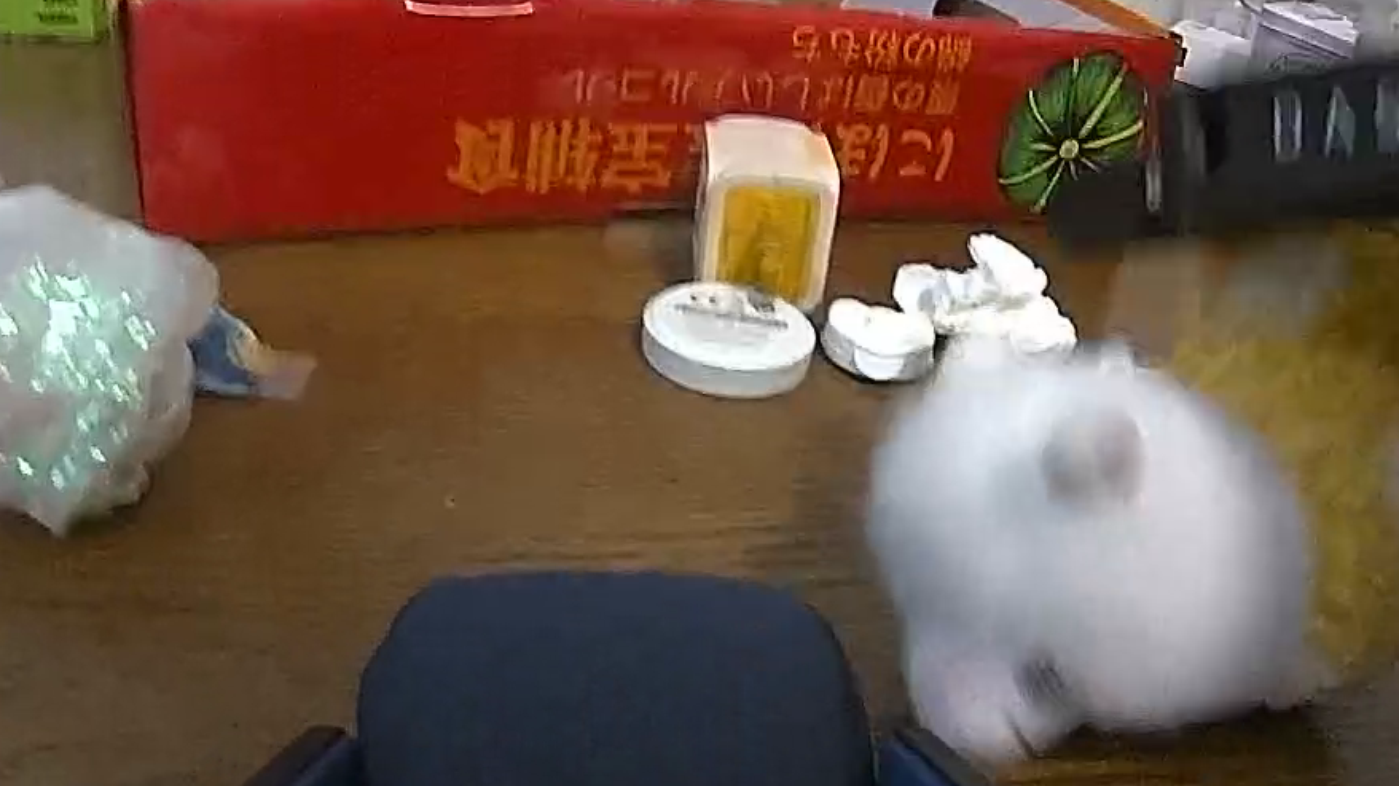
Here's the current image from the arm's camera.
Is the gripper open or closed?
Can't tell from this view
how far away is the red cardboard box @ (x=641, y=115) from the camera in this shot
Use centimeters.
32.0
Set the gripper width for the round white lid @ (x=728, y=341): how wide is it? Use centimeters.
4.1
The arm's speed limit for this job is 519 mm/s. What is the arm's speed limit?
The arm's speed limit is 519 mm/s.
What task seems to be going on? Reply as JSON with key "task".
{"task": "handling small items on a tabletop"}
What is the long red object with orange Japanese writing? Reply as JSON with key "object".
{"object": "cardboard box"}
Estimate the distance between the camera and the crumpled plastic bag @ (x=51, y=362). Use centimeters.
18.7
